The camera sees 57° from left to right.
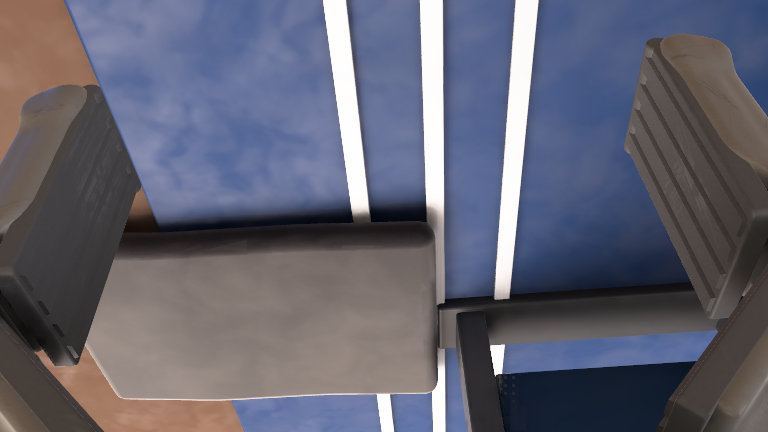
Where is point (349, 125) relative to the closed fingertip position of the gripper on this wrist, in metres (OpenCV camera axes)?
(-0.019, -0.034, 0.290)

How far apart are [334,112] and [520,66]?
0.111 meters

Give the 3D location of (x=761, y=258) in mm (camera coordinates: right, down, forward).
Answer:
(56, 6, 107)

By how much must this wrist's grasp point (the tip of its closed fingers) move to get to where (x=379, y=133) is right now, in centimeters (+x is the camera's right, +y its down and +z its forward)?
(-0.1, -3.1, 30.0)

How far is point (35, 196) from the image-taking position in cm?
10.7

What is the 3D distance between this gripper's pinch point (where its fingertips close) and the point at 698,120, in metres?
0.056

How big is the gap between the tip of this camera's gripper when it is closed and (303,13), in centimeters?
26.0

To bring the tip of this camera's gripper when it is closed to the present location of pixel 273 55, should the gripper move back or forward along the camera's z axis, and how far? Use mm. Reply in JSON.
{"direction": "forward", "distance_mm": 259}

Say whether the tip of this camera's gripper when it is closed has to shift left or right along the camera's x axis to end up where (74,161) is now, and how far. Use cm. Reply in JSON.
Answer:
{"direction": "left", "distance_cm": 4.8}

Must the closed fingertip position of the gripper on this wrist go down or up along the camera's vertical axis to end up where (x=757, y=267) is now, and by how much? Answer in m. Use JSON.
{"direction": "down", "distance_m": 0.027}

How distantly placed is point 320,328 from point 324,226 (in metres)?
0.098

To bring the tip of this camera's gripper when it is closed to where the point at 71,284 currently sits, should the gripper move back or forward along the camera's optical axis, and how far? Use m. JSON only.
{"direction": "back", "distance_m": 0.023}

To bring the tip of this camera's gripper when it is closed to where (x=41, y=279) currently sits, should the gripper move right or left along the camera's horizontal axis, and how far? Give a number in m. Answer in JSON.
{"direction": "left", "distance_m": 0.048}

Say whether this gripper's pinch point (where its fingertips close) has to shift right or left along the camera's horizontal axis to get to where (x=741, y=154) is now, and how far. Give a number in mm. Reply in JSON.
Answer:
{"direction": "right", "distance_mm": 52}

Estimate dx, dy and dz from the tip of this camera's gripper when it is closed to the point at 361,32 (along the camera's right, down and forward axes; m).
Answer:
(-0.011, -0.080, 0.251)

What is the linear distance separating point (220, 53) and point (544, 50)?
0.589 ft

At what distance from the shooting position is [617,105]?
1.400 ft

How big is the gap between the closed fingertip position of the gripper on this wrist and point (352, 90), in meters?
0.278

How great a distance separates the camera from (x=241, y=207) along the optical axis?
0.476 m

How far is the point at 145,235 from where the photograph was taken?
1.574ft
